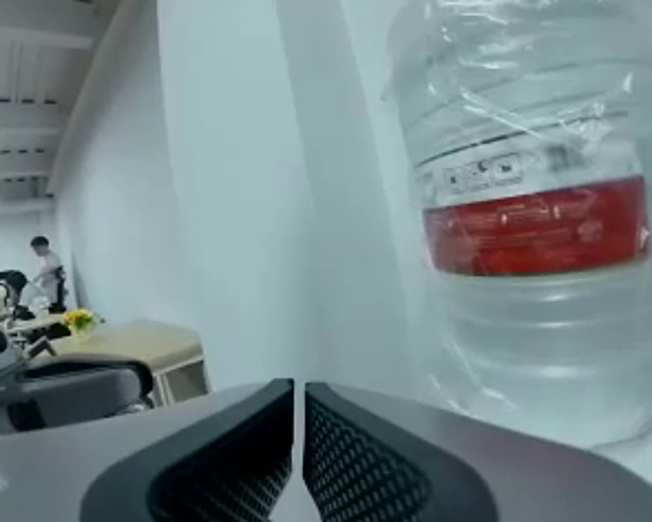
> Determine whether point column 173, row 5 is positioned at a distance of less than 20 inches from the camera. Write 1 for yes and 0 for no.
0
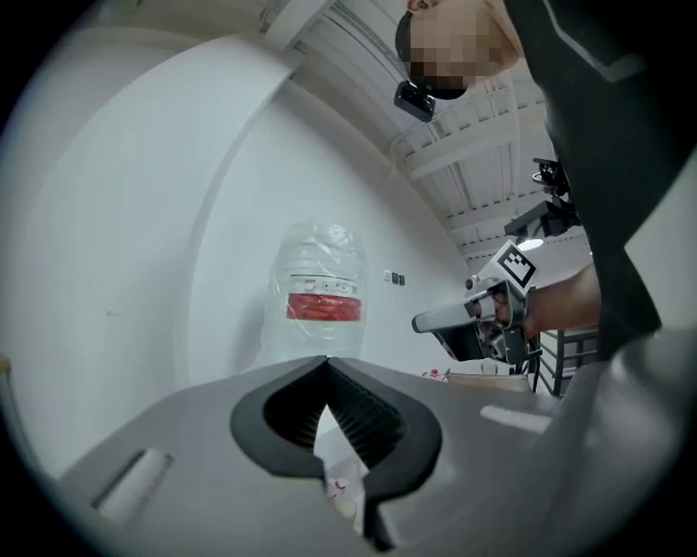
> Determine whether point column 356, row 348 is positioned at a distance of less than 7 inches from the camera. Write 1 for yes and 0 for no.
0
